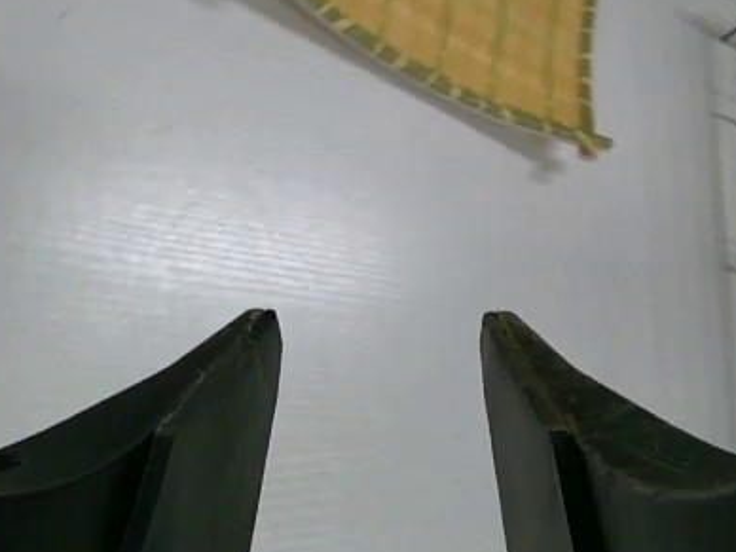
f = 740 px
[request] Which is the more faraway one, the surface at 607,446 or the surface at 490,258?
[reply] surface at 490,258
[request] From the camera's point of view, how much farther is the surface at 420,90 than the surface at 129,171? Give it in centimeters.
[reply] 7.9
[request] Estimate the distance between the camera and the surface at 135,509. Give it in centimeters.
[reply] 7.5
